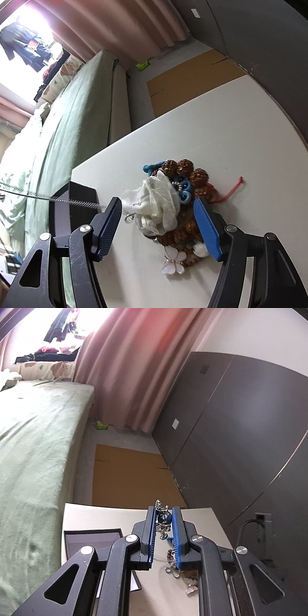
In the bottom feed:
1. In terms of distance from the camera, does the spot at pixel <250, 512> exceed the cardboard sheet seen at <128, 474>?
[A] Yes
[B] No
B
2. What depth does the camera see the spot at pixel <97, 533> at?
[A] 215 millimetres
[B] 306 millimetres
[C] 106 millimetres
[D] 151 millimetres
A
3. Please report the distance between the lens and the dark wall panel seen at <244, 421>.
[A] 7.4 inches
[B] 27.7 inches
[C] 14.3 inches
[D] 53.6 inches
B
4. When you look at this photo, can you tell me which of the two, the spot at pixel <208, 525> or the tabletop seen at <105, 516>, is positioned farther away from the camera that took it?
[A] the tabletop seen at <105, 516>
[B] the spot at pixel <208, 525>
B
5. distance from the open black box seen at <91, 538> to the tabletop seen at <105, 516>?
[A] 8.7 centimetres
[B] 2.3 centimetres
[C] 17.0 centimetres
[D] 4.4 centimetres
A
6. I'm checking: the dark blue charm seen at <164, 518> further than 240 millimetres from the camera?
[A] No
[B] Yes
A
